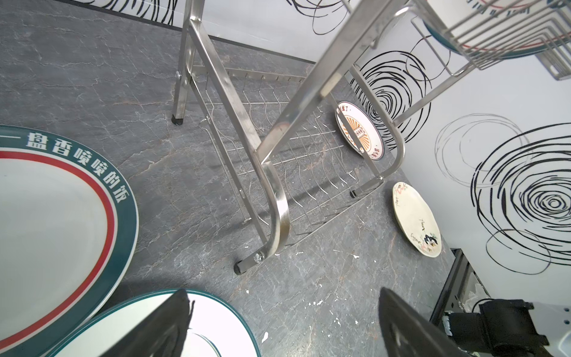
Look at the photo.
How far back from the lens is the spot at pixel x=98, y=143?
246 mm
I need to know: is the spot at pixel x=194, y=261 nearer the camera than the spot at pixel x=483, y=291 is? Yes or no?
yes
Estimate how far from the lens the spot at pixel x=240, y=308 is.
250 mm
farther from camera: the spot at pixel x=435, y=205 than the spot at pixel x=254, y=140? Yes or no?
yes
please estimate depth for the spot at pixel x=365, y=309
351 mm
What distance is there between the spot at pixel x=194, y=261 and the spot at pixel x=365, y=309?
298 mm
